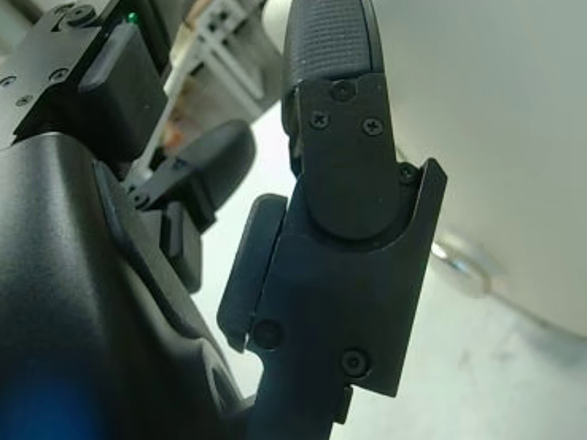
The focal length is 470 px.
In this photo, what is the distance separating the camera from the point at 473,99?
8.3cm

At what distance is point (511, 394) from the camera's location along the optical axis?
124 millimetres

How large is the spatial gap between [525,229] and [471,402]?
0.183ft

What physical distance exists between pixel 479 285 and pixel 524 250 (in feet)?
0.063

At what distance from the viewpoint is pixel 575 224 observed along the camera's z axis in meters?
0.094

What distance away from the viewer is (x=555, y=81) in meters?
0.079

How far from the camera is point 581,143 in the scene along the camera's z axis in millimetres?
84

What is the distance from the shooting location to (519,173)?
90mm

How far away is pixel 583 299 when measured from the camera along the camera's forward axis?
106mm

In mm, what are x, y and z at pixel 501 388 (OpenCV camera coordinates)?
(54, 44, 127)

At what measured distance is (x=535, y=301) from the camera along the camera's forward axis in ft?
0.384

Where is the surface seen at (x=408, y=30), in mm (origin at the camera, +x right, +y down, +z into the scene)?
(18, -29, 79)

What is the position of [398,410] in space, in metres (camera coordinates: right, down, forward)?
(0.031, 0.057, 0.141)

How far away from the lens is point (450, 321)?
15.2 centimetres
